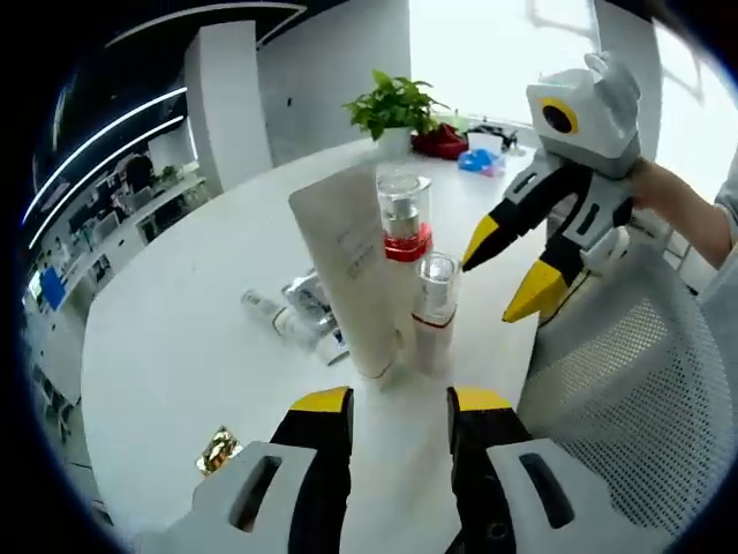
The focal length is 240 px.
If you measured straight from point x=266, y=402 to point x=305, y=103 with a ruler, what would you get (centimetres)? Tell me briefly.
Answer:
approx 303.4 centimetres
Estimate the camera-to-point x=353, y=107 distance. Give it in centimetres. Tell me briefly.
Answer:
The camera is 78.7 centimetres from point x=353, y=107.
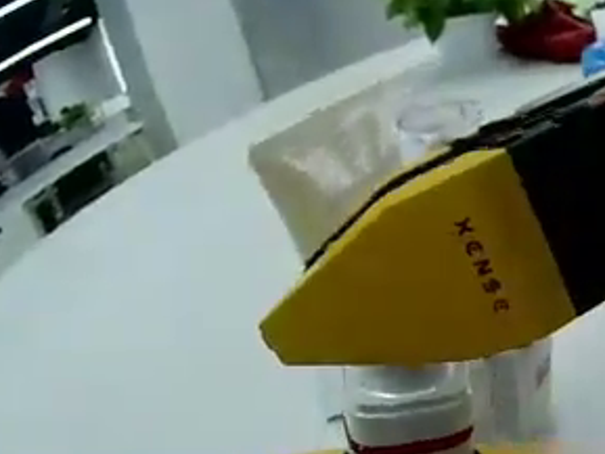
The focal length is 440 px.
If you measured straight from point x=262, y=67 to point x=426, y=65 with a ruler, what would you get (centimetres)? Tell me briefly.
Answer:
approx 249.8 centimetres
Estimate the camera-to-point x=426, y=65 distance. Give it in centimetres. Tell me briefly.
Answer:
The camera is 105.1 centimetres from point x=426, y=65.
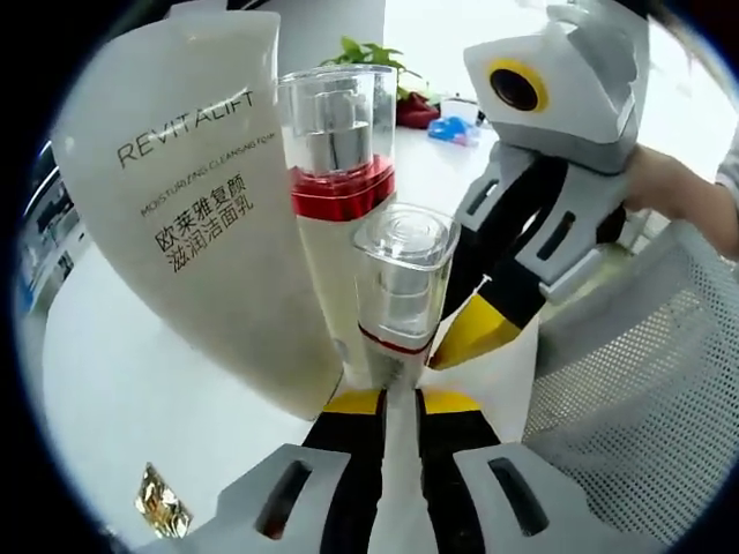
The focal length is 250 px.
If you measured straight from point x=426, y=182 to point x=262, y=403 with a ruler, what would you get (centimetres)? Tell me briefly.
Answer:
approx 37.5 centimetres
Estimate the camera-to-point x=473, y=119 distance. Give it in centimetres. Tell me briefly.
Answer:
The camera is 56.6 centimetres from point x=473, y=119.
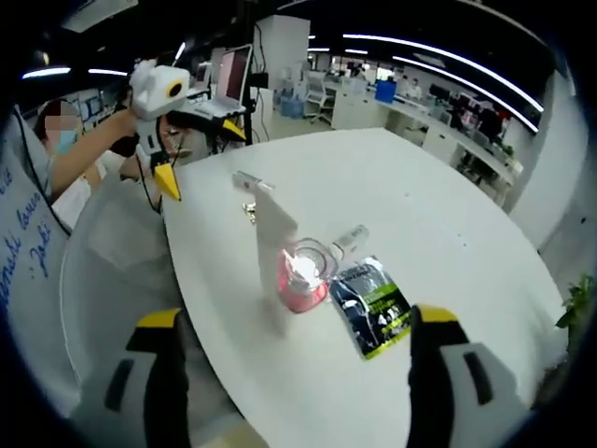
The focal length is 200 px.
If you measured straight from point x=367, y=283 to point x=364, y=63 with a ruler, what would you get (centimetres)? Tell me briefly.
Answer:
approx 556.6 centimetres
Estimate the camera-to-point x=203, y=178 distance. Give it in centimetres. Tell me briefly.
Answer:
The camera is 49.0 centimetres from point x=203, y=178.
